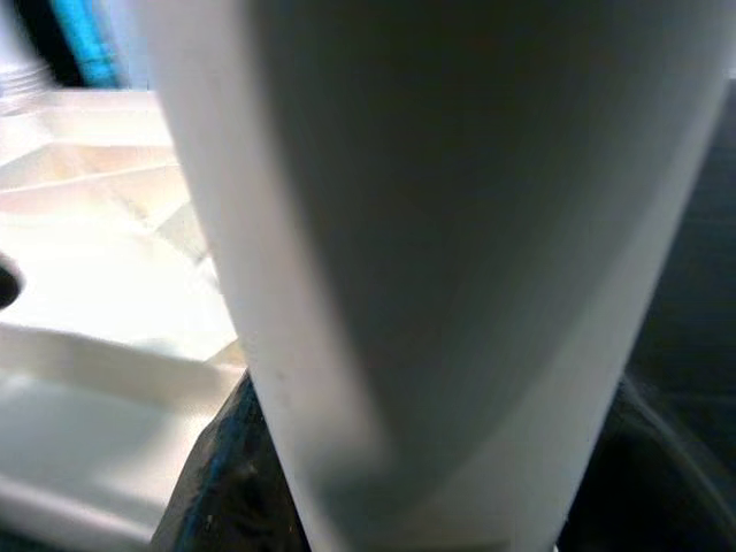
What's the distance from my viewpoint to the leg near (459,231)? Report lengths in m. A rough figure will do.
About 0.04 m.
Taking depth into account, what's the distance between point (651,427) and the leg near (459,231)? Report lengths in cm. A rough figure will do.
The distance is about 4 cm.
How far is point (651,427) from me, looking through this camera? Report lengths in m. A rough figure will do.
Roughly 0.06 m.
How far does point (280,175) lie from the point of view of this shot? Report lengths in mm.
Approximately 45 mm.
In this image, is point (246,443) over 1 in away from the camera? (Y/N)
Y.
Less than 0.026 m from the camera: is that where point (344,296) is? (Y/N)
N.
